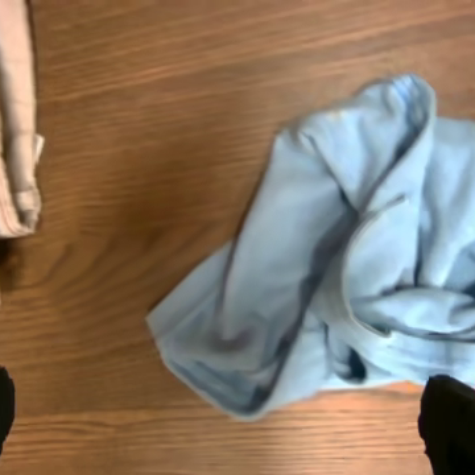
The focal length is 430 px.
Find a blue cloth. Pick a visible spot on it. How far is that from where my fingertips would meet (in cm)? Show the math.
Where the fingertips would meet: at (215, 390), depth ≈ 9.5 cm
Blue cloth: at (430, 257), depth ≈ 23.5 cm
Forward = object depth - fingertip depth = 23.5 - 9.5 = 14.0 cm
Right of the fingertips ≈ 11.7 cm
Down from the fingertips ≈ -2.3 cm
Distance = √(forward² + right² + down²) = √(14.0² + 11.7² + (-2.3)²) = 18.4 cm
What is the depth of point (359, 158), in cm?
24.1
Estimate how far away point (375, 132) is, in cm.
23.6
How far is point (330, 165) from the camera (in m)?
0.246
